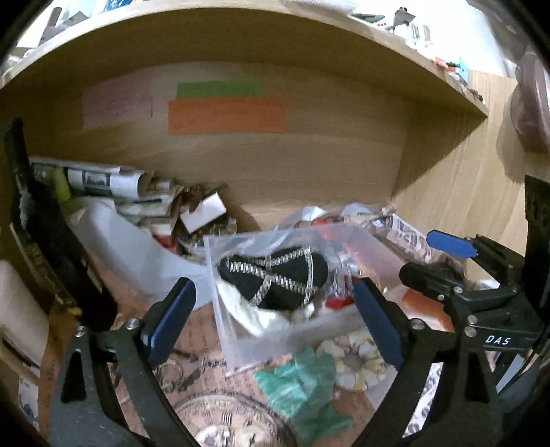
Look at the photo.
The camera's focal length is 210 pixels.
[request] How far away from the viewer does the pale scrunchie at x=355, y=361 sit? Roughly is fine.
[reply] 0.19 meters
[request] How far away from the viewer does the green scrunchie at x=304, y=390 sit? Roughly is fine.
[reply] 0.15 meters
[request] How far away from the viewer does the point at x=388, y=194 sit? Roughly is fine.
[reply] 0.50 meters
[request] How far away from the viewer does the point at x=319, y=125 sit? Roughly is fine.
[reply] 0.37 meters
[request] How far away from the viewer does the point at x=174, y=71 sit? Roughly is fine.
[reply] 0.25 meters
